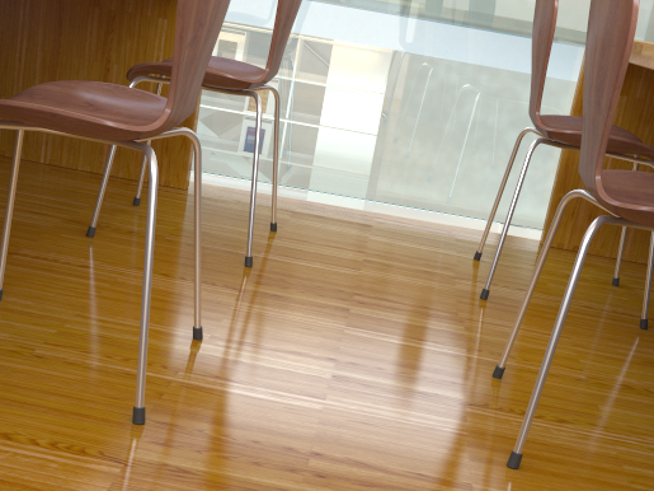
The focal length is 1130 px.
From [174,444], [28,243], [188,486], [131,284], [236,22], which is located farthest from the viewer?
[236,22]

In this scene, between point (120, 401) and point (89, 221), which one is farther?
point (89, 221)

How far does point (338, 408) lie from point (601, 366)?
697 mm

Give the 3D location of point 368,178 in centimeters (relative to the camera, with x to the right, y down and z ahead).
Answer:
(12, -19, 332)

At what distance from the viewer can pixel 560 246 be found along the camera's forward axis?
3.29 metres

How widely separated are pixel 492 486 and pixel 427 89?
190cm

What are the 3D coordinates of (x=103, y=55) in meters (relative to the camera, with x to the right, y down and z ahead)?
(-0.62, -0.52, 3.14)

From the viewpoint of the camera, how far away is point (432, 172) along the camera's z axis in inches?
131

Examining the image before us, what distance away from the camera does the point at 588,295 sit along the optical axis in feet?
9.10

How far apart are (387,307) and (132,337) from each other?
654 mm

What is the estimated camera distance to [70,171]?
126 inches

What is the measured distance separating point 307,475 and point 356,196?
193 cm

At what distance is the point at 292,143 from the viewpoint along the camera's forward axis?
330 centimetres

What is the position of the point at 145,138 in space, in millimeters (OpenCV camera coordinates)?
(-251, -148, 1565)

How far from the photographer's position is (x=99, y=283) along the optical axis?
2.16m

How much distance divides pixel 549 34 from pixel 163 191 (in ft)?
3.88

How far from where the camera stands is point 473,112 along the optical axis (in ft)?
10.7

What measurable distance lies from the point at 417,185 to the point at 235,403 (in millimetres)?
1754

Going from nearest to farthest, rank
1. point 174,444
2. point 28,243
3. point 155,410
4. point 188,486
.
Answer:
point 188,486, point 174,444, point 155,410, point 28,243

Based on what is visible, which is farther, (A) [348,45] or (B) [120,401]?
(A) [348,45]

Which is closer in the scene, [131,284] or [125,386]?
[125,386]

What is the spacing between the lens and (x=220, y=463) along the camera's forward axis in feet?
4.75

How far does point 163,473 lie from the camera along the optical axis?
1389 millimetres
